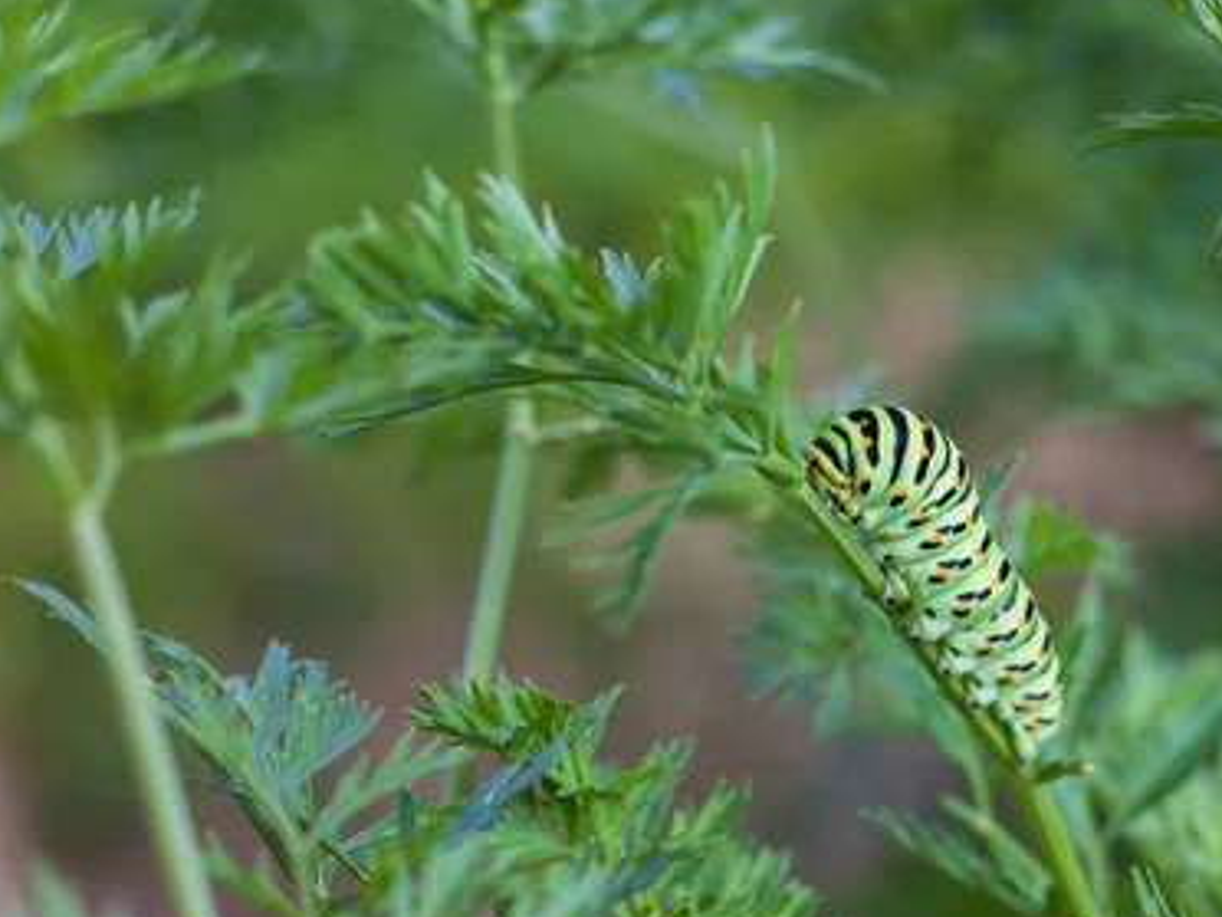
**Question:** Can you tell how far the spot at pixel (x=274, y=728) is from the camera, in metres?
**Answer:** approx. 0.238 metres

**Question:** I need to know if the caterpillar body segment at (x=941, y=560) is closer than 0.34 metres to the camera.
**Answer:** yep

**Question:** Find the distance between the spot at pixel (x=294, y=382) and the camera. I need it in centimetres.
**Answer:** approx. 21.0 centimetres

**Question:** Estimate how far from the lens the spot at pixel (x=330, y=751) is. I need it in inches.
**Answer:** approx. 9.4 inches

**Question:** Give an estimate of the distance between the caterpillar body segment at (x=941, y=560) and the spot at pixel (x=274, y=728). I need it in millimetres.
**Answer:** approx. 63 millimetres

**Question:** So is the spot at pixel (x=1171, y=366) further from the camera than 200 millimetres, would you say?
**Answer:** yep

